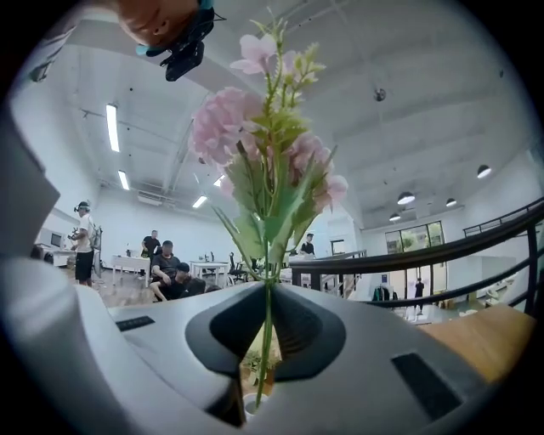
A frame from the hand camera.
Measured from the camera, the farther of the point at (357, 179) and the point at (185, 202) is the point at (185, 202).
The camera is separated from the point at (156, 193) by 403 cm.
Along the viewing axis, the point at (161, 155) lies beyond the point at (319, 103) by 78 cm.
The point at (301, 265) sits 83 cm from the camera.
